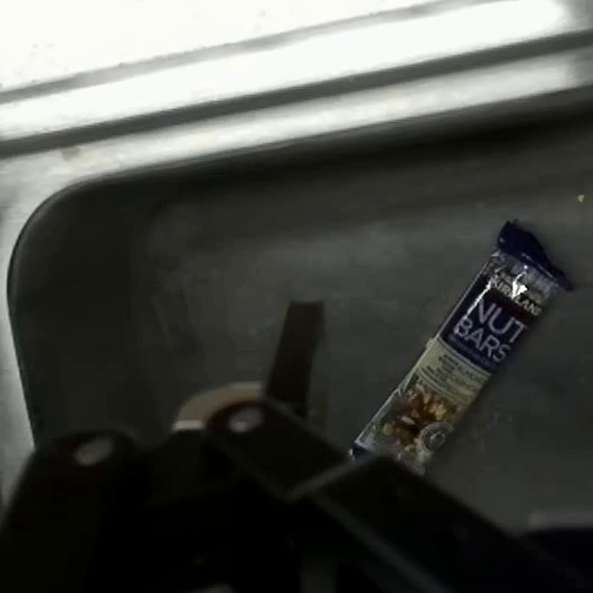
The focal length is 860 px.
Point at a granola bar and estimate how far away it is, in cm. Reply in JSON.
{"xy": [464, 334], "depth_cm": 44.3}
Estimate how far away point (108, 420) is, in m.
0.424
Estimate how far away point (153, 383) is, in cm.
46.6
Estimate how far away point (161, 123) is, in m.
0.339
